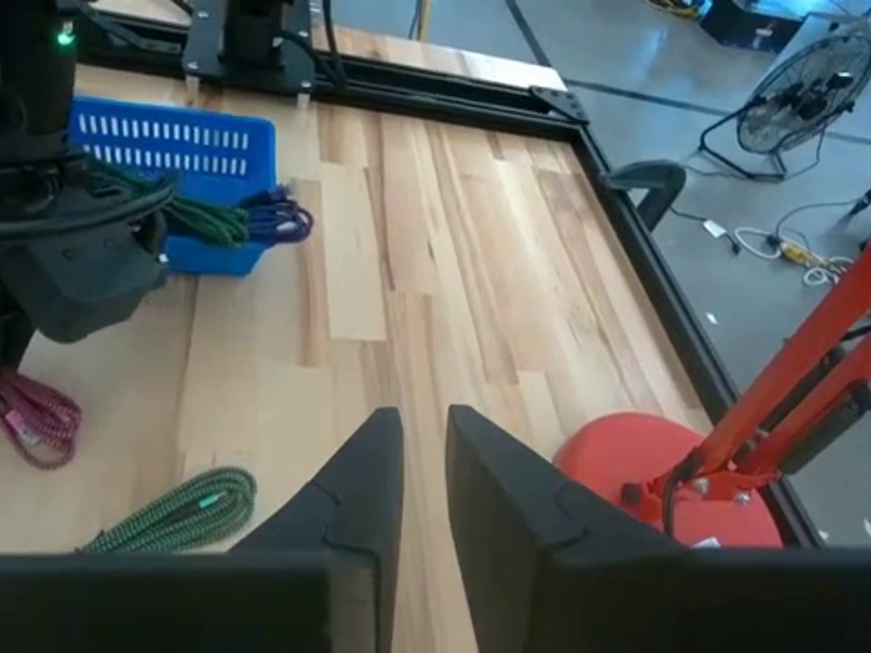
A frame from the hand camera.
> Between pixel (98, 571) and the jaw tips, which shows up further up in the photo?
the jaw tips
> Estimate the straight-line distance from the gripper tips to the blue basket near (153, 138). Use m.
0.41 meters
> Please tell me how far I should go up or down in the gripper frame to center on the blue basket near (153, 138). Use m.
up by 0.04 meters
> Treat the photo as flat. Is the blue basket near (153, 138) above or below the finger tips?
above
